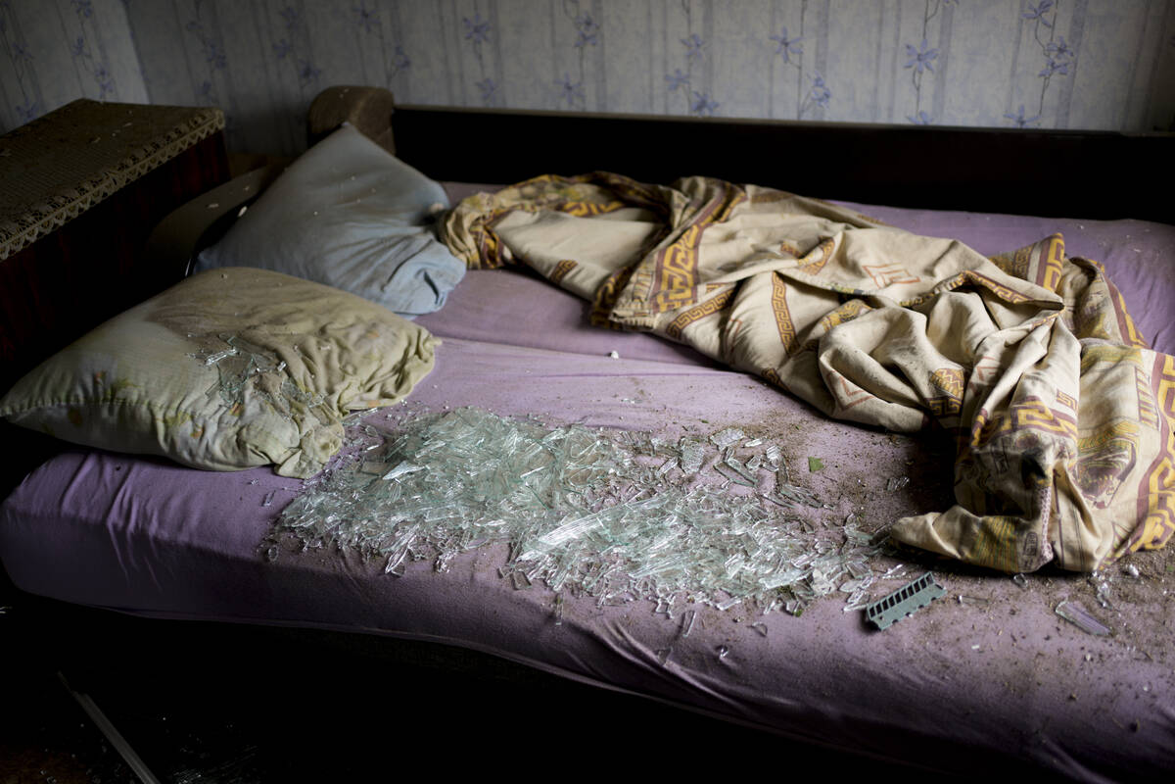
Prompt: Report the point-to-point distance between the metal debris piece at x=904, y=601 and the white pillow at x=348, y=225.
Response: Around 1.31 m.

Prompt: If you measured the metal debris piece at x=904, y=601 with a tape, what would you get along its longest side?
Response: around 0.10 m

Prompt: Does the white pillow at x=348, y=225 or the metal debris piece at x=904, y=601 sit farther from the camera?
Response: The white pillow is farther.

